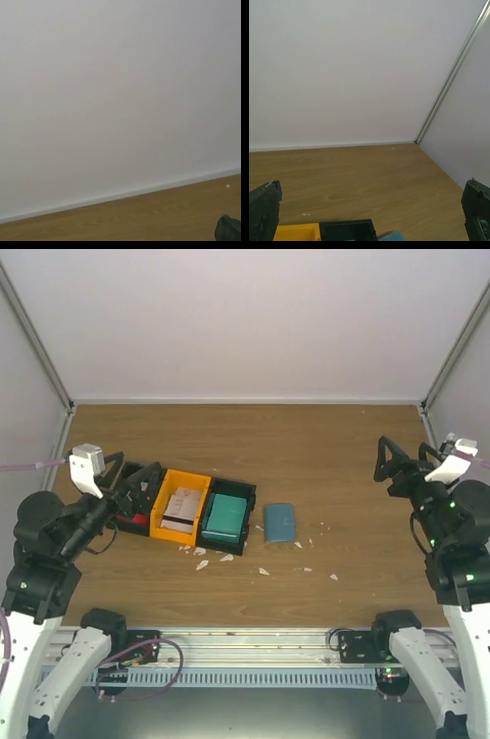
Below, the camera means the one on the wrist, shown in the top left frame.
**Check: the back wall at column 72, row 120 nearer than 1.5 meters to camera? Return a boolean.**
true

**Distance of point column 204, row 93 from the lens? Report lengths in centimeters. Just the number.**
60.9

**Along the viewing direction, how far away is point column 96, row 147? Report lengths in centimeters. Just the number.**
67.2

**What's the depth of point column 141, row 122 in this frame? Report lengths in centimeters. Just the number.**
64.1

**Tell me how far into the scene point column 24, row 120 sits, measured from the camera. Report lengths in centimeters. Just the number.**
64.1

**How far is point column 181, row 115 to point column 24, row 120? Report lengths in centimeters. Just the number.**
34.1

